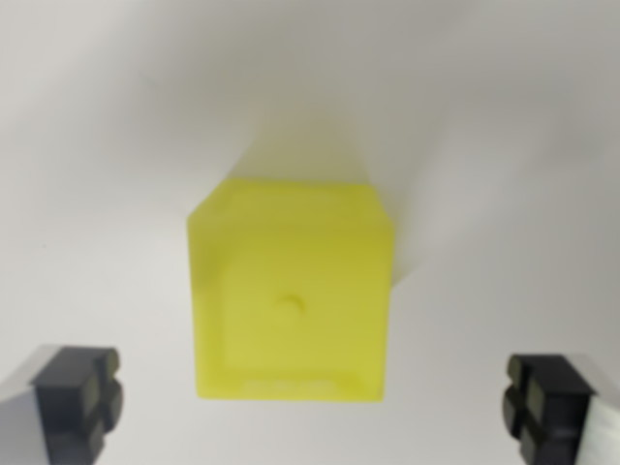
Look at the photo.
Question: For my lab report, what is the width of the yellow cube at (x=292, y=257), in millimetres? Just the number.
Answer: 53

